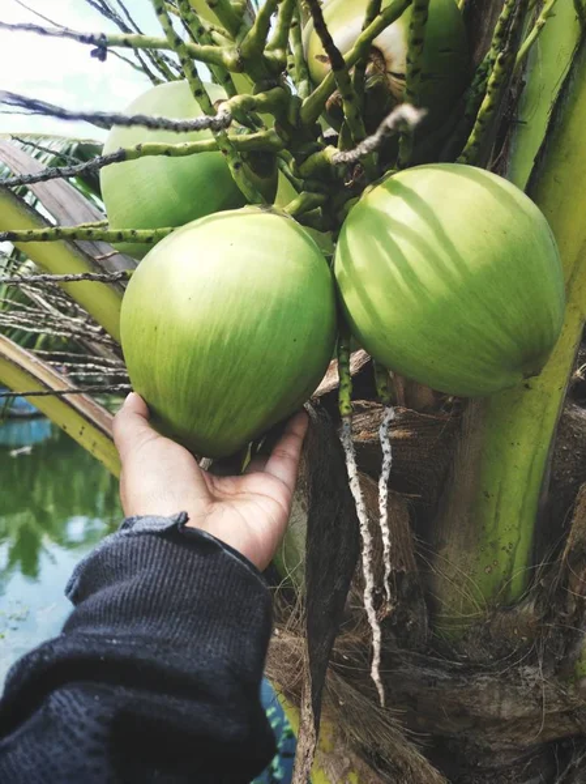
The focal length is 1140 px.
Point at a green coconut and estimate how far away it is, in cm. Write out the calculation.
Pixel: (230, 328)
Endpoints: (183, 443), (274, 211)
Apparent size = sqrt((274 - 183)^2 + (443 - 211)^2) = 249 px
Actual size: about 19.3 cm
Depth = focal length * actual size / apparent size = 1140 * 19.3 / 249 = 88.4 cm
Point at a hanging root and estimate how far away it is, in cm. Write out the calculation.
Pixel: (359, 510)
Endpoints: (341, 335), (383, 703)
Apparent size = sqrt((383 - 341)^2 + (703 - 335)^2) = 370 px
Actual size: about 29.9 cm
Depth = focal length * actual size / apparent size = 1140 * 29.9 / 370 = 92.1 cm
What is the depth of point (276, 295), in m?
0.870
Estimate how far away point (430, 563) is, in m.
1.182
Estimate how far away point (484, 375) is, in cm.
89.5
